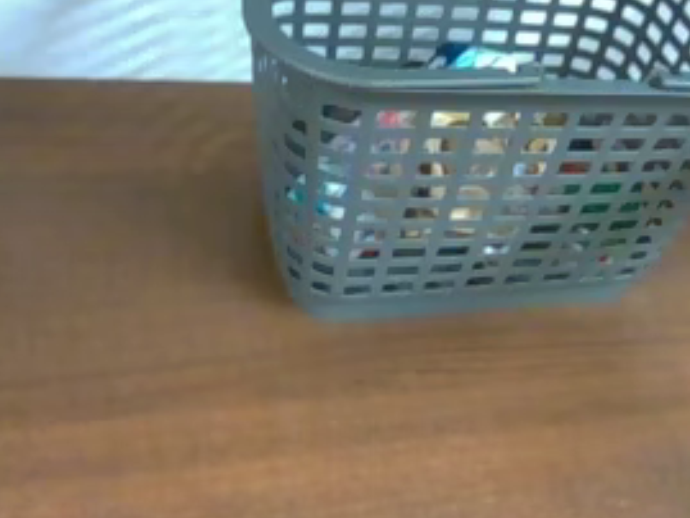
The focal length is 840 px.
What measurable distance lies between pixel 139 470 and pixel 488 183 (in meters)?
0.314

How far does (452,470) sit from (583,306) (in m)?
0.224

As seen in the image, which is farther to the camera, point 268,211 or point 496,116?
point 268,211

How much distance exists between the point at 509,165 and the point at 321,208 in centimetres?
13.7

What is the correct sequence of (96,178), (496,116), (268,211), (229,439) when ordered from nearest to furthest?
(496,116) < (229,439) < (268,211) < (96,178)

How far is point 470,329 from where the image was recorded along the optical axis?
0.724 metres

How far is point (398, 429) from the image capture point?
2.128 ft

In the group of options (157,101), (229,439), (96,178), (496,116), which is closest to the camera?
(496,116)

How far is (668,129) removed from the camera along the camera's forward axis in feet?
1.886

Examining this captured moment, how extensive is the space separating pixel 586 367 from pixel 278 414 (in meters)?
0.267

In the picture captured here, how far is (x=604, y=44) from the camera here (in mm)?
815

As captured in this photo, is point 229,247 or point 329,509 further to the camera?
point 229,247

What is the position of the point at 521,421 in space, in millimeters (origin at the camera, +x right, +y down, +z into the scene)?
(144, 131, 665)

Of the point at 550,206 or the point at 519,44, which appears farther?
the point at 519,44

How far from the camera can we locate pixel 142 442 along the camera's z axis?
0.618 meters

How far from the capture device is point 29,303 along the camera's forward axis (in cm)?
69.0

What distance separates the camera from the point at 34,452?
0.604 meters

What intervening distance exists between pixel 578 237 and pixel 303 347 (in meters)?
0.242

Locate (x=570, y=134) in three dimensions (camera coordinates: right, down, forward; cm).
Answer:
(15.7, -8.6, 56.0)

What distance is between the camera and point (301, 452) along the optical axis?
62.6 cm

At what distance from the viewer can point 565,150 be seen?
57.3 cm

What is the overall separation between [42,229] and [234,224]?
15.9cm

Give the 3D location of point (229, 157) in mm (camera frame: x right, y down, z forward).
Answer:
(-110, -100, 838)
